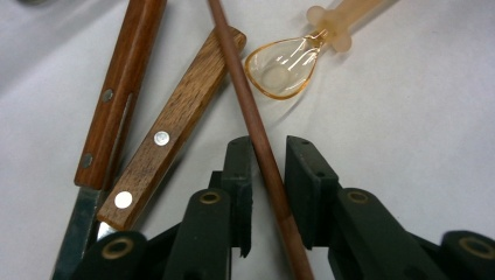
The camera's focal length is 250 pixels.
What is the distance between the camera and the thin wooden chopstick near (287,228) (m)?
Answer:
0.089 m
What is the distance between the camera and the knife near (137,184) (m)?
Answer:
0.097 m
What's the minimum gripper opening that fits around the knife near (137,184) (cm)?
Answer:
1.4 cm
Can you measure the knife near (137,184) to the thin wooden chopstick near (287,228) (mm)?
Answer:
58 mm
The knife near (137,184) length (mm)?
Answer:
83 mm
